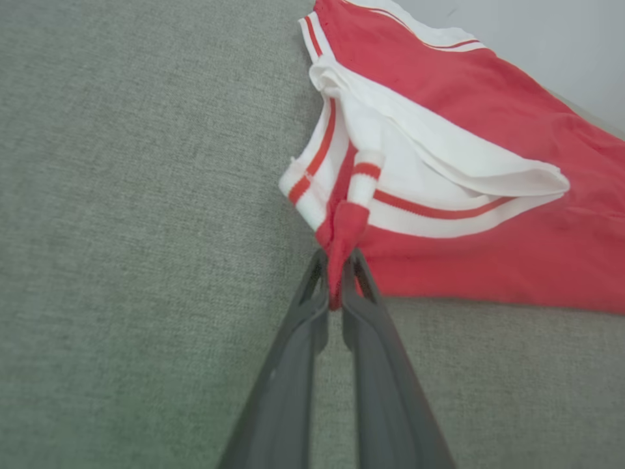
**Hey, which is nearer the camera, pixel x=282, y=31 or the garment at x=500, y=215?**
the garment at x=500, y=215

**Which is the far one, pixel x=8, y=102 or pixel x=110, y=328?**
pixel x=8, y=102

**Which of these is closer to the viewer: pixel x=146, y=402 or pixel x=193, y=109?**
pixel x=146, y=402

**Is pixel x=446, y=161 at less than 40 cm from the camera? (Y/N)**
Y

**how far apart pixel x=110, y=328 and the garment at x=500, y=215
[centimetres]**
17.7 cm

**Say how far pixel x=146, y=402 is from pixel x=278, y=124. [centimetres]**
13.1 cm

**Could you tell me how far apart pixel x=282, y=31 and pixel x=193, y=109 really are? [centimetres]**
10.1 cm

